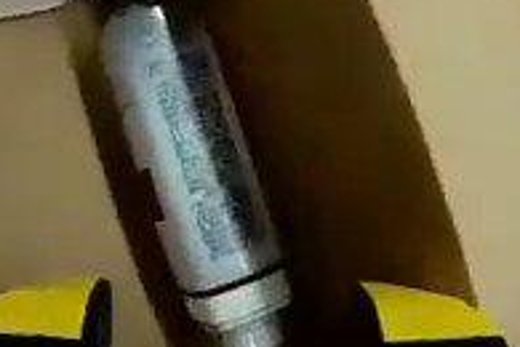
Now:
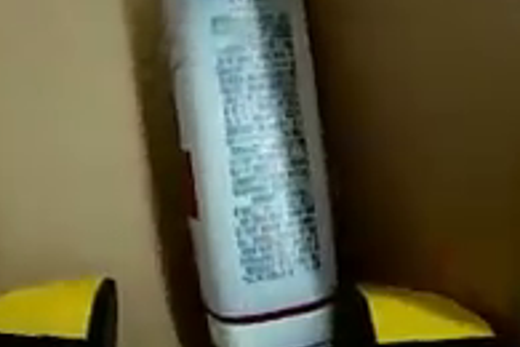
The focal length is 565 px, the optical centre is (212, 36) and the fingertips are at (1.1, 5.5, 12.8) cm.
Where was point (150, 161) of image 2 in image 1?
[109, 179]
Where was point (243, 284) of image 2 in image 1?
[210, 262]
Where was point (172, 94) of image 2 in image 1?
[123, 128]
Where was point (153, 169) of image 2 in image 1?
[113, 185]
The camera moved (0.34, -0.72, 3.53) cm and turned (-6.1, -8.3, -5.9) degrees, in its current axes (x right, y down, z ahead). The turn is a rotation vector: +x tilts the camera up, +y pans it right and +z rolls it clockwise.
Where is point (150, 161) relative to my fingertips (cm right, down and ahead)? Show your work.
Match in image 1: (109, 179)
Lens distortion: small
Corrected for the turn = (109, 179) rotated by (6.1, 8.3, 5.9) degrees = (183, 108)
Shift in y = 108 - 161 = -53 px
Pixels from centre = 108 - 36 = 72 px
Depth = (focal length · move down - pixels from centre · move ahead) / shift = (565 · (-0.72) - 72 · 3.53) / (-53) = (-406.8 - 254.16) / (-53) = -660.96 / (-53) = 12.5 cm
Right of the camera = (x - centre x) · depth / focal length = (150 - 212) · 12.5 / 565 = -1.4 cm
Down from the camera = (y - centre y) · depth / focal length = (161 - 36) · 12.5 / 565 = 2.8 cm
From the fingertips = (right, down, depth) - fingertips = (-1.4, 2.8, 12.5) - (1.1, 5.5, 12.8) = (-2.5, -2.7, -0.3) cm
Would closing now pinch that exact spot? no
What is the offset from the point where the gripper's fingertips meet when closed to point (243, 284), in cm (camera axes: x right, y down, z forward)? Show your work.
Match in image 1: (210, 262)
Lens distortion: large, but it has little effect on this depth
Corrected for the turn = (210, 262) rotated by (6.1, 8.3, 5.9) degrees = (271, 199)
Shift in y = 199 - 284 = -85 px
Pixels from centre = 199 - 36 = 163 px
Depth = (focal length · move down - pixels from centre · move ahead) / shift = (565 · (-0.72) - 163 · 3.53) / (-85) = (-406.8 - 575.39) / (-85) = -982.19 / (-85) = 11.6 cm
Right of the camera ≈ 0.7 cm
Down from the camera ≈ 5.5 cm
From the fingertips = (right, down, depth) - fingertips = (0.7, 5.5, 11.6) - (1.1, 5.5, 12.8) = (-0.4, 0.0, -1.2) cm
Would closing now pinch that exact spot? yes
